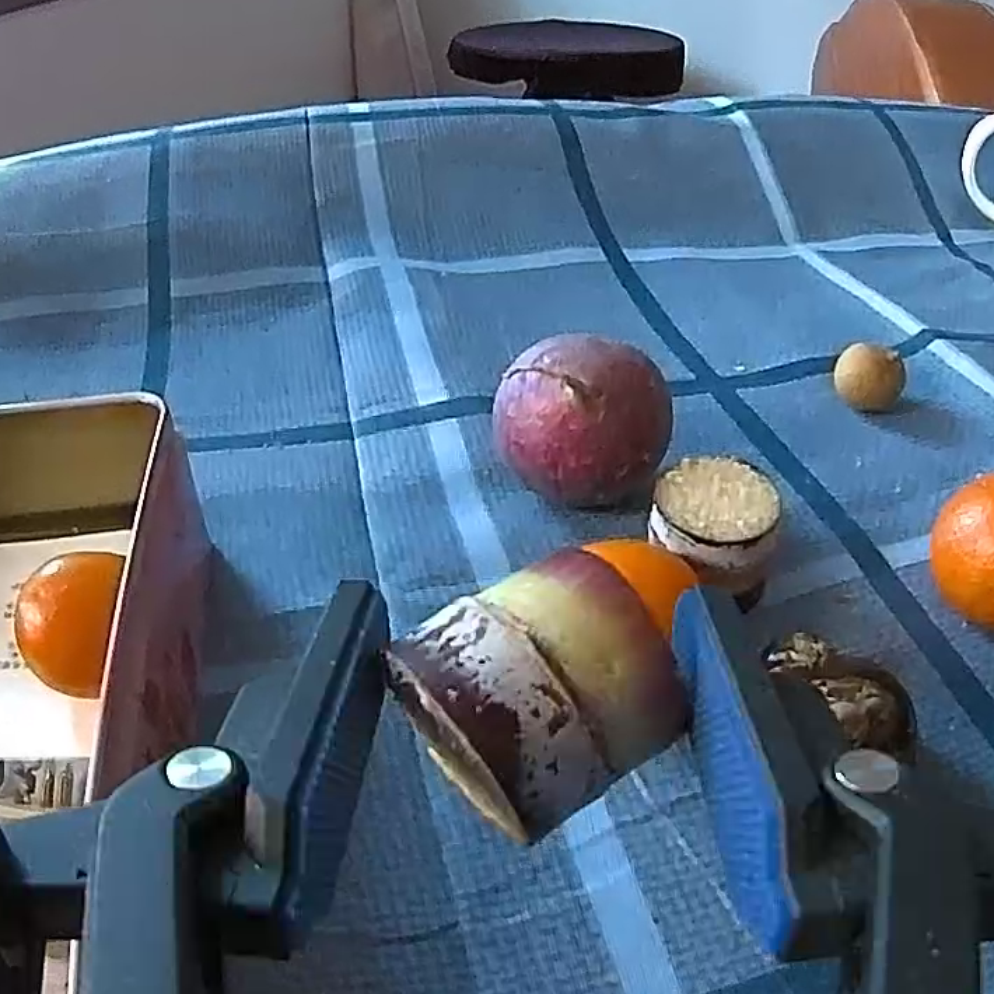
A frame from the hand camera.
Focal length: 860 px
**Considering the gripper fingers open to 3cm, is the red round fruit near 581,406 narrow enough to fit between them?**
no

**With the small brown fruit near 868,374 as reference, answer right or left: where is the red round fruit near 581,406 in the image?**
left

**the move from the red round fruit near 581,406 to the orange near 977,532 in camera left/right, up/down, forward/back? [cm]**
10.3 to the right, then 3.3 down, then 2.8 back

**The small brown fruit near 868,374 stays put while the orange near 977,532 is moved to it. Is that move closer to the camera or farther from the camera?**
farther

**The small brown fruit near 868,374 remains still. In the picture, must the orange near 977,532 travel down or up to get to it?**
up

